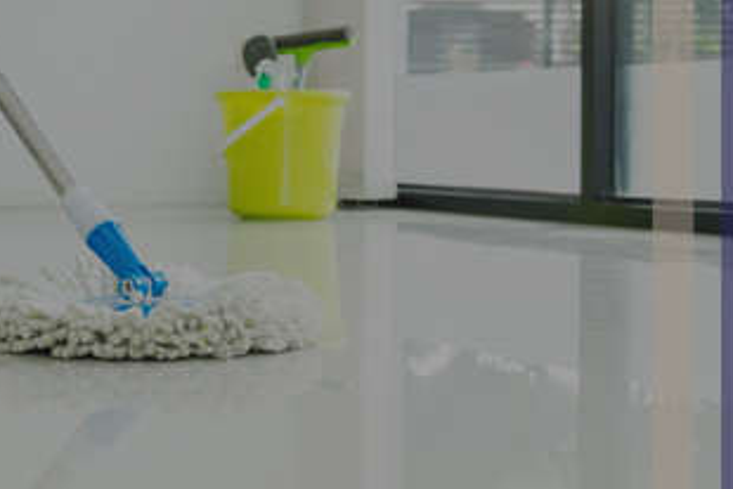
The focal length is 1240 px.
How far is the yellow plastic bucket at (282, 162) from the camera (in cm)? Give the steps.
Opposite edges: (215, 98), (349, 98)
Real size ~ 29.4 cm
Apparent size = 349 - 215 = 134 px
Depth = focal length * real size / apparent size = 1240 * 29.4 / 134 = 272.1 cm
